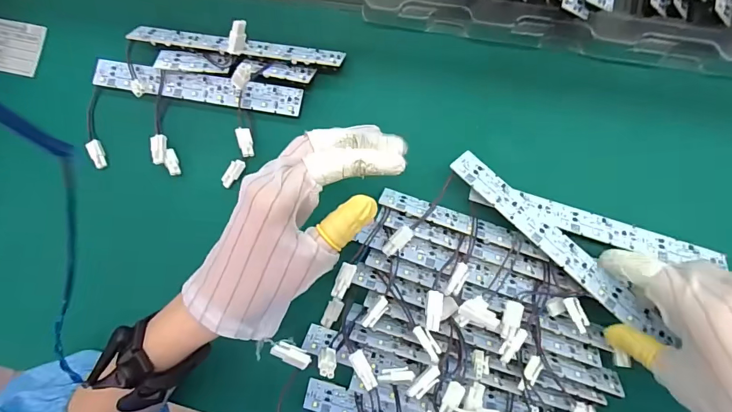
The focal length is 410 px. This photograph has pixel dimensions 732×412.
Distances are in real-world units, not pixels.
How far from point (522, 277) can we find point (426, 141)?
13.8cm

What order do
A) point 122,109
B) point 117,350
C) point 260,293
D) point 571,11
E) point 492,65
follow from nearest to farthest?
point 260,293, point 117,350, point 571,11, point 492,65, point 122,109

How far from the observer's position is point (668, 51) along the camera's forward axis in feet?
1.07

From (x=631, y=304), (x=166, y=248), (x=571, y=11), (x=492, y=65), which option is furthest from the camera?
(x=166, y=248)

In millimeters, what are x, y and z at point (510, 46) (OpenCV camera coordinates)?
(122, -134, 348)

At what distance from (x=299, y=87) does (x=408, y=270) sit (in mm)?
182

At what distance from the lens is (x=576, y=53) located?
34.2 cm

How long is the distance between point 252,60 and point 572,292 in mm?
321

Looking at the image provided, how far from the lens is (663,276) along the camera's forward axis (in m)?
0.25

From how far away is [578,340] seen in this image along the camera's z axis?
0.992 feet

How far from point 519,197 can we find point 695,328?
0.13 m

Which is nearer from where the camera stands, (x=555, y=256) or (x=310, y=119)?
(x=555, y=256)

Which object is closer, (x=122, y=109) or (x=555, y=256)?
(x=555, y=256)

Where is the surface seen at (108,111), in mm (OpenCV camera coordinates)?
(-241, -88, 386)

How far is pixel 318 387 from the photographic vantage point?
1.059 ft

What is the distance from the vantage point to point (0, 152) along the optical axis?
17.00 inches

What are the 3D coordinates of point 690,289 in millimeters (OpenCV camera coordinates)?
(183, 47, 233)

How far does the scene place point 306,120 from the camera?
358 millimetres

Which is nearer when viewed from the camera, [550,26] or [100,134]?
[550,26]

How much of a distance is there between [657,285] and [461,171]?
144 millimetres

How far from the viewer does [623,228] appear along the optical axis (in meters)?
0.32

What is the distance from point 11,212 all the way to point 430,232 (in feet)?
1.51

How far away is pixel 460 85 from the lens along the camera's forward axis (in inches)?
14.05
